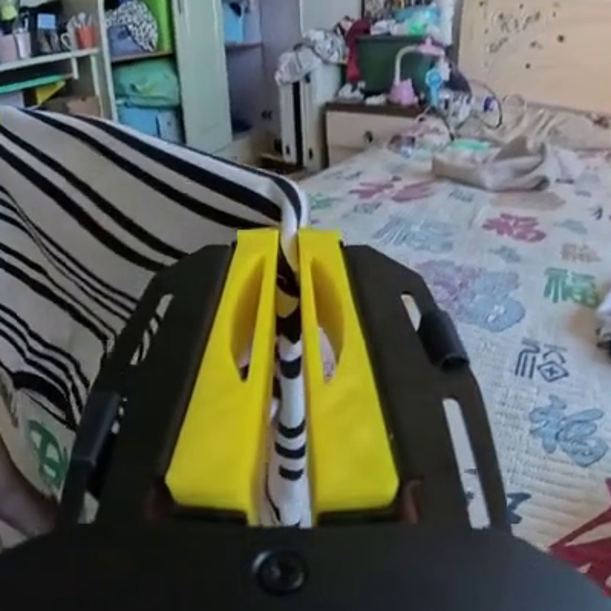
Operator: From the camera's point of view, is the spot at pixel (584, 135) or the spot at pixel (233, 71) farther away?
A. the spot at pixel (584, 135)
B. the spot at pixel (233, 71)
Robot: B
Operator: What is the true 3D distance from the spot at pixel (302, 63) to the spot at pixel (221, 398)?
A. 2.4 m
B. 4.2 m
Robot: A
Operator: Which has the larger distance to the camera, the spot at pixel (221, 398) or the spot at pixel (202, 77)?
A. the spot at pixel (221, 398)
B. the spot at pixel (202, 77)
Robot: B
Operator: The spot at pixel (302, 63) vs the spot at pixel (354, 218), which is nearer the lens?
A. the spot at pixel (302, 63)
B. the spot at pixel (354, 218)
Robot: B
